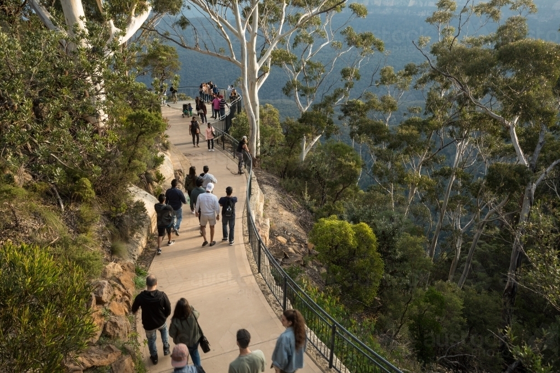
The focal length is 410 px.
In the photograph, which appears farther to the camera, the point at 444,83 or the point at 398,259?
the point at 444,83

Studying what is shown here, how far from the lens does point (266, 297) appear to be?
7574 millimetres

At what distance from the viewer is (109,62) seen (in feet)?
25.3

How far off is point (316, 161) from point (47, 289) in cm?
1945

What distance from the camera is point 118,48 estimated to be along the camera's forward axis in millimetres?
8188

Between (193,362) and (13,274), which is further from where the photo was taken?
(193,362)

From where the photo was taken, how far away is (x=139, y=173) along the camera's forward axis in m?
9.65

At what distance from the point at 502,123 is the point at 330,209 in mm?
7866

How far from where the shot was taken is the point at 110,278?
6.94 m

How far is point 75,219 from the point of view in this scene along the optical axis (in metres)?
7.81

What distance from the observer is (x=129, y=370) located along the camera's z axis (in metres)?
5.22

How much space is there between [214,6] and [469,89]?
11.7 metres

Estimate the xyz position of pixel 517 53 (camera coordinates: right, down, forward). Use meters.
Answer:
(8.82, -4.95, 15.35)

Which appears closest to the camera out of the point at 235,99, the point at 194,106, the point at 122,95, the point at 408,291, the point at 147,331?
the point at 147,331

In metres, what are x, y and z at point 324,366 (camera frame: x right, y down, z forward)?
(0.66, 2.67, 6.14)

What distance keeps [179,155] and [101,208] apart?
7110mm

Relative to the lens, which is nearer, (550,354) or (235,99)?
(550,354)

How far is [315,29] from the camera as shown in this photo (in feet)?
95.5

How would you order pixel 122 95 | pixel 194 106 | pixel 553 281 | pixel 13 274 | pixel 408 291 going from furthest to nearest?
pixel 194 106
pixel 408 291
pixel 553 281
pixel 122 95
pixel 13 274

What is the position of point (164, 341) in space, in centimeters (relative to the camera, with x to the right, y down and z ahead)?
(-159, 215, 570)

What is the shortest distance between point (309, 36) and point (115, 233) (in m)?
22.6

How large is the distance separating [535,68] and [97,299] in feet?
53.7

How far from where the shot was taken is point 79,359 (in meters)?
4.83
